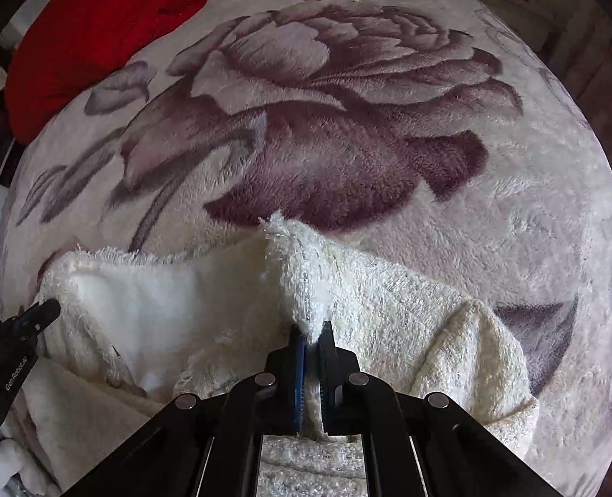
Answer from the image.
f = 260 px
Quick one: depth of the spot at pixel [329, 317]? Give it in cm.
11.1 centimeters.
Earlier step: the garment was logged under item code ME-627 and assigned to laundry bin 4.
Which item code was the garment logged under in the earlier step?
The garment was logged under item code ME-627.
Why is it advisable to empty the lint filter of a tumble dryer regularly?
Emptying the lint filter regularly helps the dryer work efficiently and reduces the risk of fire.
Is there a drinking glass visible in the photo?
No, there is no drinking glass visible in the photo.
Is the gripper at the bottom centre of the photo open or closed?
The gripper is nearly closed, with its two jaws close together on the fabric.
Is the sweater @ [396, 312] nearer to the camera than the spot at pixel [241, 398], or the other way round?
The spot at pixel [241, 398].
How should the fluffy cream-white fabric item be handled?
It should be gripped gently and lifted slowly so that its fibres are not snagged or pulled.
